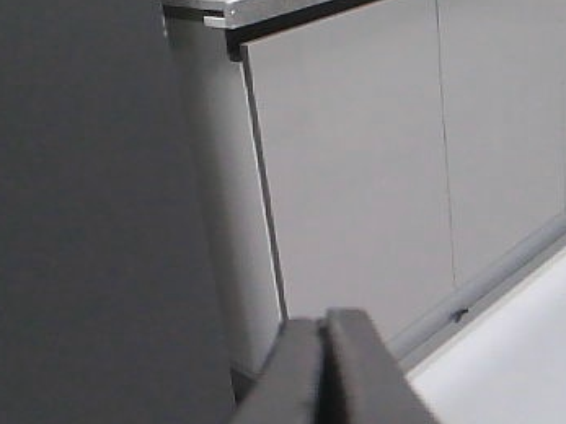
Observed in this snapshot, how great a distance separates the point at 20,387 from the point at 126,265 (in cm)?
17.0

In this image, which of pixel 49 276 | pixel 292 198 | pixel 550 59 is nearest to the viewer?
pixel 49 276

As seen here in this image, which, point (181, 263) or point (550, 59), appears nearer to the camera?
point (181, 263)

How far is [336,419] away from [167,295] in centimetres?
92.6

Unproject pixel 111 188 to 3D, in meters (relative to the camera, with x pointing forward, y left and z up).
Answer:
(0.923, 0.194, 0.028)

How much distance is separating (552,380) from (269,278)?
1.833 ft

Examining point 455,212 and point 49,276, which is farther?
point 455,212

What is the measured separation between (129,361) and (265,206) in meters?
0.39

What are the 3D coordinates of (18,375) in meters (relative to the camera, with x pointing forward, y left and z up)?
(0.899, 0.283, -0.174)

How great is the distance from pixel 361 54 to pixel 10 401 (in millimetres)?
814

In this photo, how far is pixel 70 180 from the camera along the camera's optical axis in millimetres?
886

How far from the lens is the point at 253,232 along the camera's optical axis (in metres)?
1.32

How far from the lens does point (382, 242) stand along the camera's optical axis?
5.020 ft

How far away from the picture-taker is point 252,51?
1219mm

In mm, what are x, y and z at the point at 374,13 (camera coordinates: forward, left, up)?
(1400, -163, 354)

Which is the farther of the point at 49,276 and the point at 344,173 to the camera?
the point at 344,173

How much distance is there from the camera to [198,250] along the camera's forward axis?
1.02 metres

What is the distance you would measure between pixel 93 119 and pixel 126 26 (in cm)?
10.9

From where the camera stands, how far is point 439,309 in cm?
170.3

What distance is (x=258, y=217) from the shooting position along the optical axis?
1.30 meters

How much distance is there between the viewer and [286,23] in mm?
1281

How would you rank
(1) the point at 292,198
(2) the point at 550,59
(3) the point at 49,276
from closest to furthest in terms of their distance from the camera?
(3) the point at 49,276, (1) the point at 292,198, (2) the point at 550,59

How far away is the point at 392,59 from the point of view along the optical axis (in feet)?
4.78
